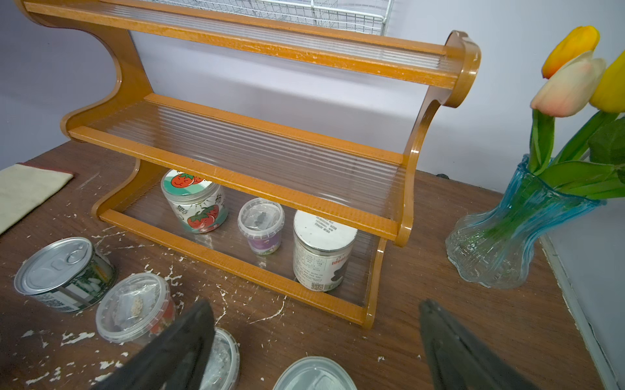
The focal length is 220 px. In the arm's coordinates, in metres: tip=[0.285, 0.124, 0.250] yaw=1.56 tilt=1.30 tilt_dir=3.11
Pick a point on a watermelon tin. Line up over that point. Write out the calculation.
Watermelon tin: at (312, 374)
Where the gripper would land: (305, 376)
Gap right in the picture ≈ 0.007 m
Gap up in the picture ≈ 0.001 m
Picture right, in the arm's axes = (cos(yaw), sin(yaw)) = (cos(1.56), sin(1.56)) = (0.011, 1.000)
Picture up, in the arm's axes = (-sin(yaw), cos(yaw)) = (-1.000, 0.011)
Move = gap right × picture right + gap up × picture up = 0.007 × (0.011, 1.000) + 0.001 × (-1.000, 0.011) = (-0.001, 0.007) m
Target = tip + move = (0.285, 0.124) + (-0.001, 0.007) = (0.284, 0.131) m
Distance to move = √((-0.001)² + 0.007²) = 0.007 m
Lined up before the move (within 0.02 m)? 0.007 < 0.02, so yes
